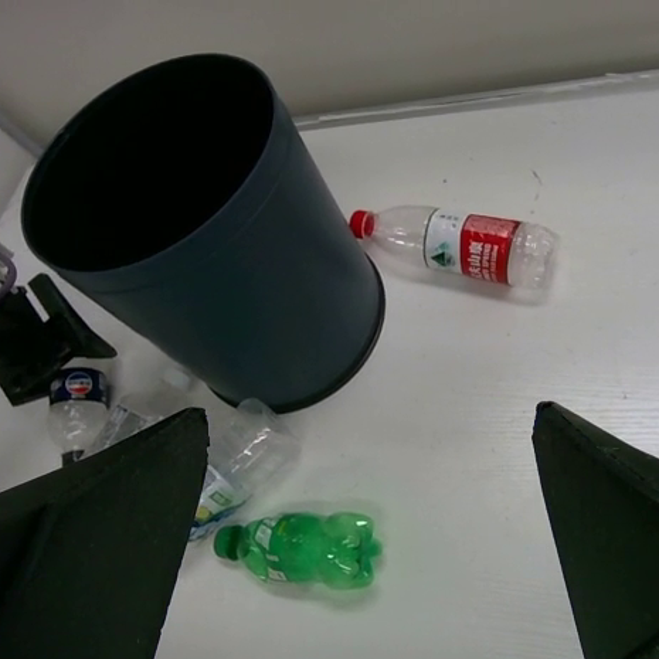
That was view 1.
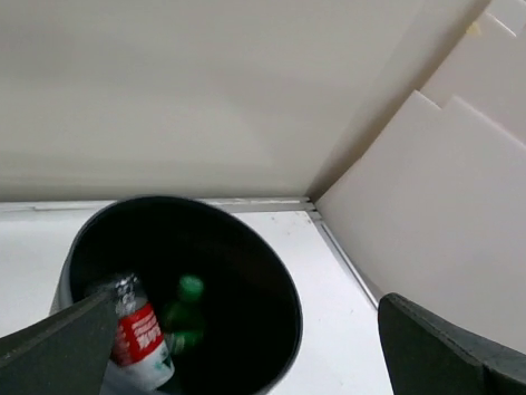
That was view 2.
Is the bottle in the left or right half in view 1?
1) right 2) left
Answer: 1)
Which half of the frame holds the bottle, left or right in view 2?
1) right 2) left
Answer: 2)
